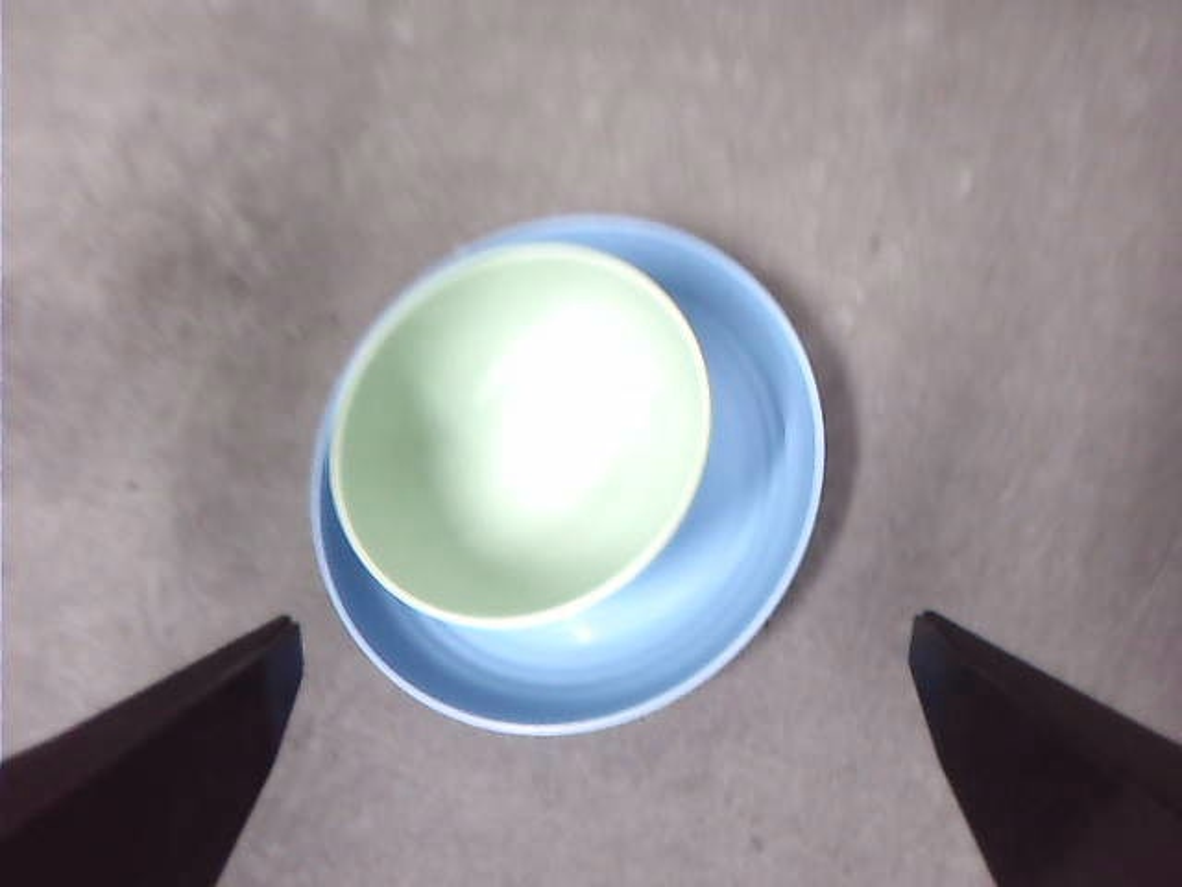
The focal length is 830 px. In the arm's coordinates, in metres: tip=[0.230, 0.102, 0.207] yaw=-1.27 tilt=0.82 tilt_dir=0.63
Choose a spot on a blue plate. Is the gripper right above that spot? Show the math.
Blue plate: pixel (604, 666)
Going straight down, the gripper lands at: (779, 724)
Error right in the picture ≈ -0.059 m
Error up in the picture ≈ 0.019 m
Picture right, in the arm's axes = (cos(yaw), sin(yaw)) = (cos(-1.27), sin(-1.27)) = (0.296, -0.955)
Picture up, in the arm's axes = (-sin(yaw), cos(yaw)) = (0.955, 0.296)
Move = error right × picture right + error up × picture up = -0.059 × (0.296, -0.955) + 0.019 × (0.955, 0.296) = (0.001, 0.062) m
Goal = tip + move = (0.230, 0.102) + (0.001, 0.062) = (0.231, 0.164) m
Length of the move = √(0.001² + 0.062²) = 0.062 m
Lined up (within 0.02 m)? 0.062 ≥ 0.02, so no
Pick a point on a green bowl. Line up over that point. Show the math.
Green bowl: pixel (523, 429)
Going straight down, the gripper lands at: (779, 724)
Error right in the picture ≈ -0.096 m
Error up in the picture ≈ 0.117 m
Picture right, in the arm's axes = (cos(yaw), sin(yaw)) = (cos(-1.27), sin(-1.27)) = (0.296, -0.955)
Picture up, in the arm's axes = (-sin(yaw), cos(yaw)) = (0.955, 0.296)
Move = error right × picture right + error up × picture up = -0.096 × (0.296, -0.955) + 0.117 × (0.955, 0.296) = (0.083, 0.126) m
Goal = tip + move = (0.230, 0.102) + (0.083, 0.126) = (0.313, 0.228) m
Length of the move = √(0.083² + 0.126²) = 0.151 m
Lined up before the move (within 0.02 m)? 0.151 ≥ 0.02, so no
